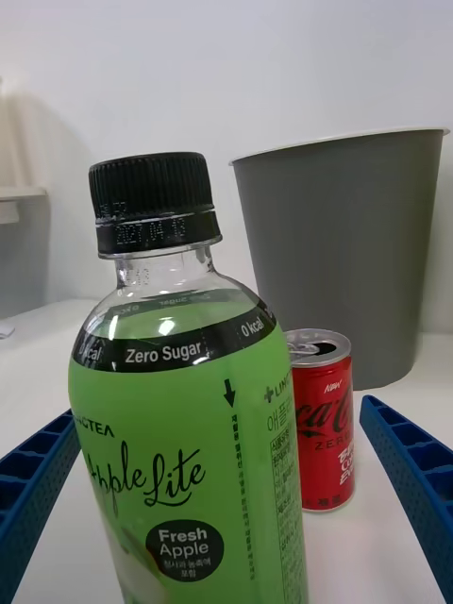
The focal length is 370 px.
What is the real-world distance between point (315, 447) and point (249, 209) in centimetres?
22.5

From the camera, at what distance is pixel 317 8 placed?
403 mm

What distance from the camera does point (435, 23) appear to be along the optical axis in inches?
14.17

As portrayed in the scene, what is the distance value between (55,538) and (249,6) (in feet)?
1.835

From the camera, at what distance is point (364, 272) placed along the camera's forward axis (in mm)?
317

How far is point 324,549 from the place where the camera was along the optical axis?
20.6 centimetres

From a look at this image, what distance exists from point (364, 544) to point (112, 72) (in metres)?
0.648

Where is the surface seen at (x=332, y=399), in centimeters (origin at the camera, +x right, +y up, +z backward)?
(6.0, -5.4, -20.5)

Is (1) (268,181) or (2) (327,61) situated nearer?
(1) (268,181)

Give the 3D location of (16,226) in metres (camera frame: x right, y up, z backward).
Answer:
(-0.457, 0.166, -0.804)

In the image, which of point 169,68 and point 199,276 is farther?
point 169,68

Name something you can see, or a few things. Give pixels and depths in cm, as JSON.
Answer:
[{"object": "green bottle", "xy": [190, 444], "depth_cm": 8.2}, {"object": "red can", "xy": [321, 419], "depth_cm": 20.7}]

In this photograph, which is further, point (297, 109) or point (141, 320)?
point (297, 109)

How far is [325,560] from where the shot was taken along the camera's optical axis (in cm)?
20.0

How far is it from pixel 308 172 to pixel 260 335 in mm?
236

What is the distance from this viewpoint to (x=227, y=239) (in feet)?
1.876

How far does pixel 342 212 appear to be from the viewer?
29.9cm

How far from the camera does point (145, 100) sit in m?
0.546
